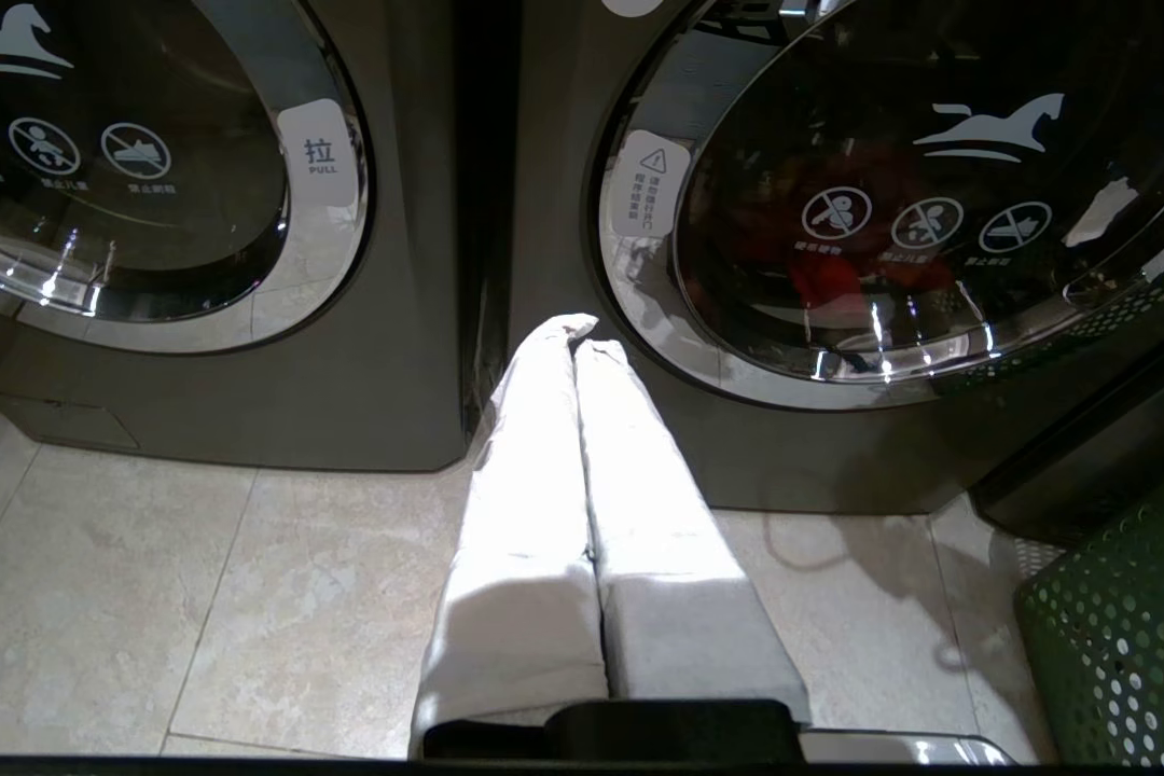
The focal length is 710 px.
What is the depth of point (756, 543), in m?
1.043
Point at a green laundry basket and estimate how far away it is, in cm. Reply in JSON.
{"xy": [1107, 605], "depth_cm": 81.1}
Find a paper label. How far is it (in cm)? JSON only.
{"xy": [652, 163], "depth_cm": 55.9}
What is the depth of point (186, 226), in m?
0.675
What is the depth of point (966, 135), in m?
0.528
